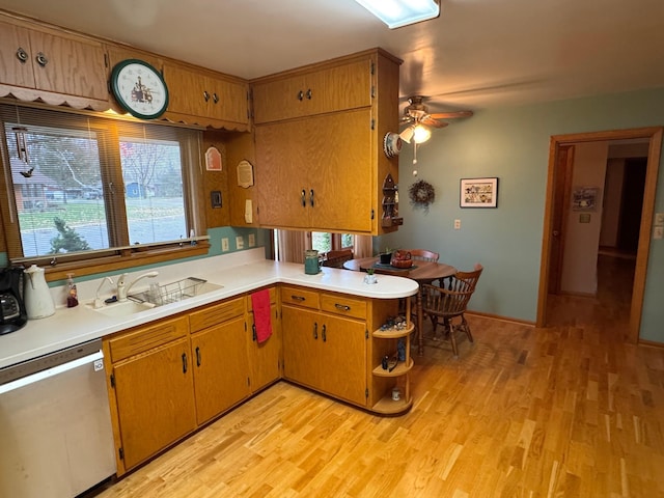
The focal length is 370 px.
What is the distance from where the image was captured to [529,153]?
4000 mm

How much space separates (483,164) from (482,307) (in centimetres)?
174

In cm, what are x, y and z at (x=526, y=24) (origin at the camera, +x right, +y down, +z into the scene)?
(102, -118, 193)

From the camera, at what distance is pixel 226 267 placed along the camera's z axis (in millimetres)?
3193

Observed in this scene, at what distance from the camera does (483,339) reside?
3.87 metres

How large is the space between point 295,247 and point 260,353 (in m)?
1.49

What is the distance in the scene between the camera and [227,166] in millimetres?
3248

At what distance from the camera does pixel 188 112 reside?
256 cm

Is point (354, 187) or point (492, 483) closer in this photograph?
point (492, 483)

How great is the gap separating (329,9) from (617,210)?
32.6 feet

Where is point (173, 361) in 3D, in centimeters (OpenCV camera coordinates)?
(-95, 67, 219)

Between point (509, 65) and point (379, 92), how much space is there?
3.33 feet

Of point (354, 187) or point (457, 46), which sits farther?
point (354, 187)

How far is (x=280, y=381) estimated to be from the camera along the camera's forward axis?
304 centimetres

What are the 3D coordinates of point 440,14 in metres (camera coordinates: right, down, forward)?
(0.53, -1.15, 1.79)

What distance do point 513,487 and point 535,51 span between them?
2568mm

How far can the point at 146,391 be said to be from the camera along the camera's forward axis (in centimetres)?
207

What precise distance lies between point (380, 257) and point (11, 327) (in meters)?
2.96

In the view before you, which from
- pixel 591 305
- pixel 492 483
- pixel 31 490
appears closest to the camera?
pixel 31 490

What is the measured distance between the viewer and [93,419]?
184 cm

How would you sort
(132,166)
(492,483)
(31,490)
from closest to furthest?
(31,490)
(492,483)
(132,166)

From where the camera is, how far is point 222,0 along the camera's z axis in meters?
1.66
